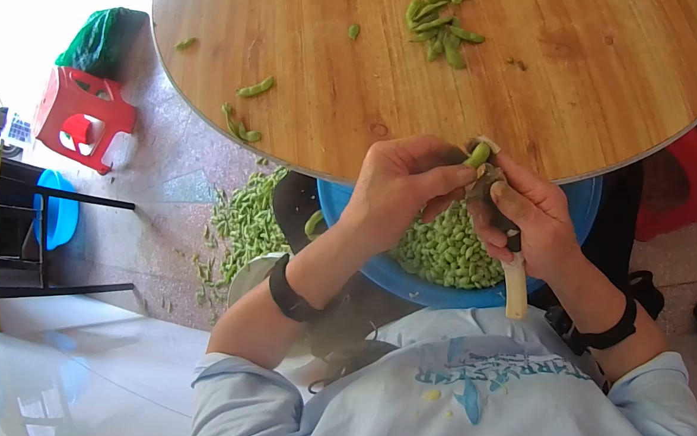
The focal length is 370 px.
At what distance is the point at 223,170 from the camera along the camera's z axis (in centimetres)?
132.5

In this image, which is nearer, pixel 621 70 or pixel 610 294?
pixel 610 294

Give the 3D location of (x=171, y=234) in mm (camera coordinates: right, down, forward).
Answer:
(-743, 79, 1393)

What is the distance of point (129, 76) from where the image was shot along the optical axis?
1.511m

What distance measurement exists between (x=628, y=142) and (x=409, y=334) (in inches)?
13.62

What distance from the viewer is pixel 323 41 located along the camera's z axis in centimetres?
40.7

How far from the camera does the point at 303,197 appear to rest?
0.599 meters

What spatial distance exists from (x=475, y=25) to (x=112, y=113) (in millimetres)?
1692

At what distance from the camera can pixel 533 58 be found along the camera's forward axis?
33.7 cm

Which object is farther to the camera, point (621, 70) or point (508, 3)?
point (508, 3)

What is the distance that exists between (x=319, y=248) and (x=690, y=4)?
58.5 centimetres

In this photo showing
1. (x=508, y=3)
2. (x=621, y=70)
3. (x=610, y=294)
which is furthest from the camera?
(x=508, y=3)

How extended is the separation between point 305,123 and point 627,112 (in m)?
0.368

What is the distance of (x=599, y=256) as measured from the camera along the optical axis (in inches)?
30.18

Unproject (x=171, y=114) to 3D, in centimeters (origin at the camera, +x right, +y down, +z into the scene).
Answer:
(-79.5, -42.3, 142.4)

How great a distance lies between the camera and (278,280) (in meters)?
0.330

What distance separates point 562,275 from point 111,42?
76.31 inches

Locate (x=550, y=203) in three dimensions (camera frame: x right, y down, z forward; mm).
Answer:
(162, -10, 262)

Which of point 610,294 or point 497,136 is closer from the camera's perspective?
point 610,294

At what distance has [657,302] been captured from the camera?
29.40 inches

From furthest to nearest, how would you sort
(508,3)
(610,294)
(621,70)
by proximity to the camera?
1. (508,3)
2. (621,70)
3. (610,294)

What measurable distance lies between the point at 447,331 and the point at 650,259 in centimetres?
99.0

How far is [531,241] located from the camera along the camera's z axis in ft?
0.870
